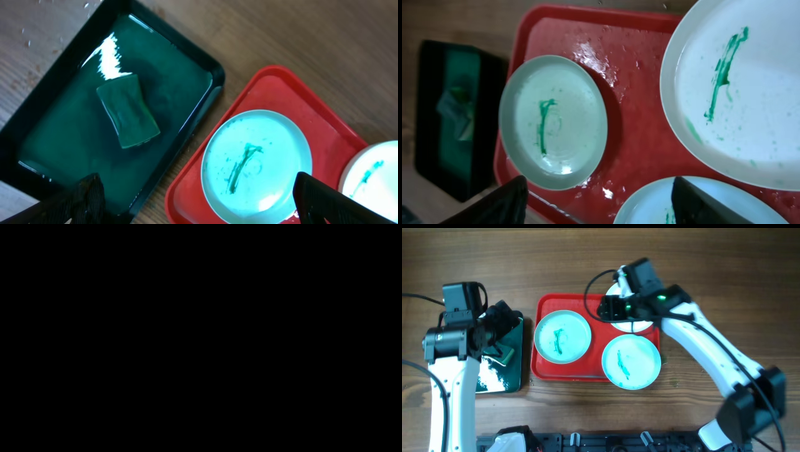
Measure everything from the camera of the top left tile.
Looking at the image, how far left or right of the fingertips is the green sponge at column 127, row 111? 9.5 centimetres to the left
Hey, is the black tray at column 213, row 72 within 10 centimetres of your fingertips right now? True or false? False
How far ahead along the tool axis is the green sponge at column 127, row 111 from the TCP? 17.0 centimetres
